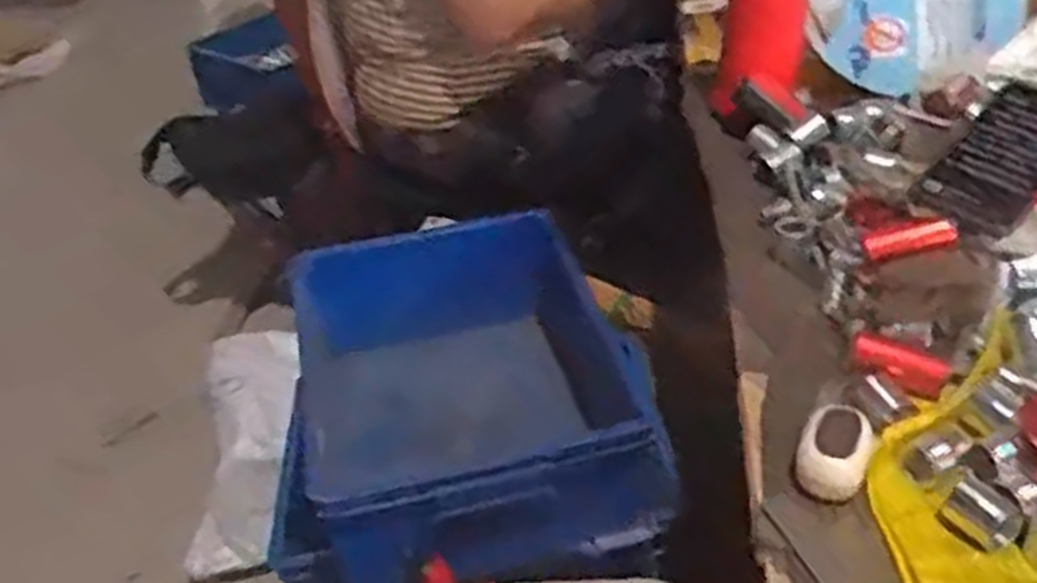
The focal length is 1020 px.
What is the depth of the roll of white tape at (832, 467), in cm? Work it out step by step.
Opposite edges: (834, 403), (834, 502)
True span ≈ 6.0 cm
Span in the image = 502 − 403 = 99 px
Distance = focal length × true span / span in the image = 1020 × 6.0 / 99 = 61.8 cm
